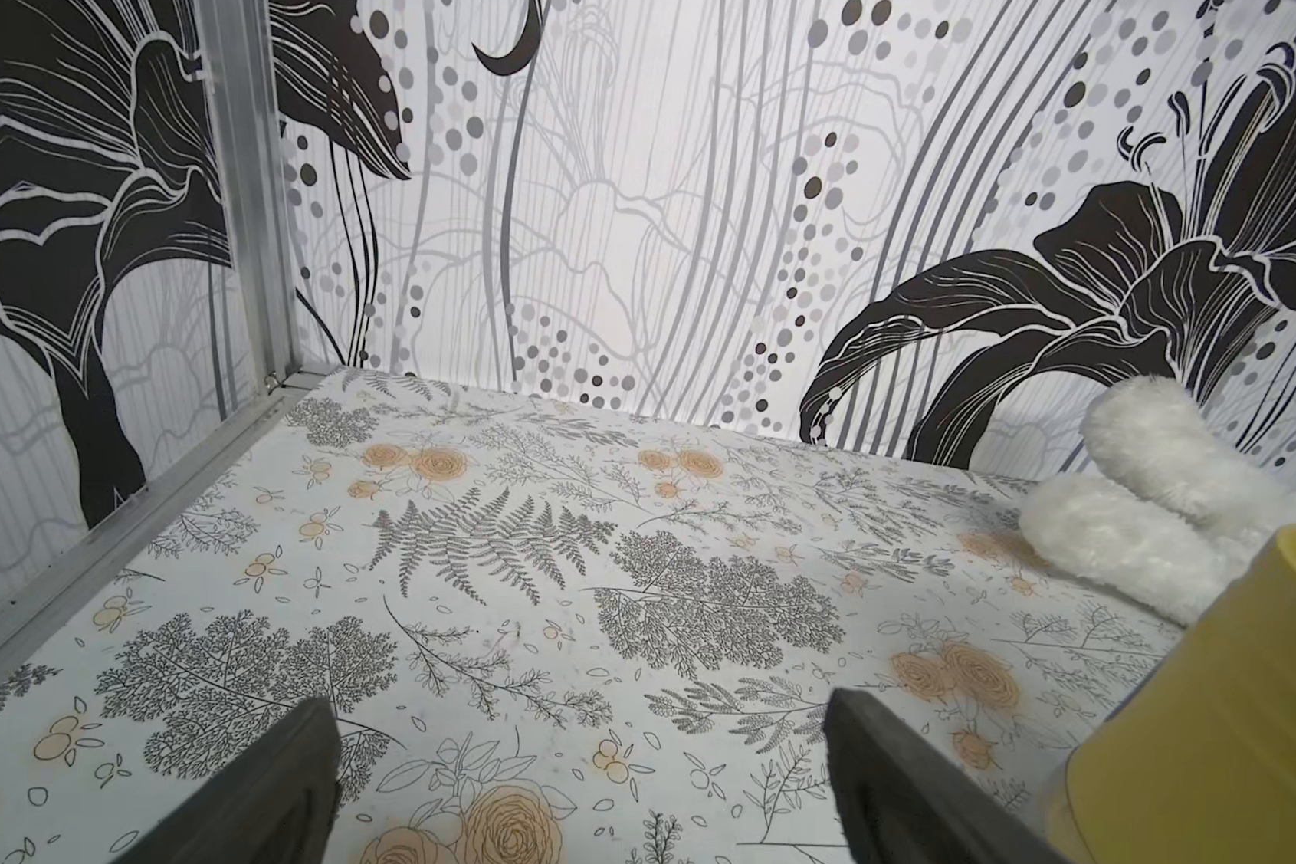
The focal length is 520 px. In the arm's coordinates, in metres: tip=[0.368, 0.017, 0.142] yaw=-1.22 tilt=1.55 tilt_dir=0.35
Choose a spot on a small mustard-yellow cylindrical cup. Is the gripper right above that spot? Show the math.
Small mustard-yellow cylindrical cup: pixel (1178, 796)
Where the gripper would land: below the picture
Error right in the picture ≈ 0.204 m
Error up in the picture ≈ 0.032 m
Picture right, in the arm's axes = (cos(yaw), sin(yaw)) = (cos(-1.22), sin(-1.22)) = (0.344, -0.939)
Picture up, in the arm's axes = (-sin(yaw), cos(yaw)) = (0.939, 0.344)
Move = error right × picture right + error up × picture up = 0.204 × (0.344, -0.939) + 0.032 × (0.939, 0.344) = (0.100, -0.181) m
New position = tip + move = (0.368, 0.017) + (0.100, -0.181) = (0.468, -0.164) m
Distance to move = √(0.100² + (-0.181)²) = 0.207 m
Lined up (within 0.02 m)? 0.207 ≥ 0.02, so no
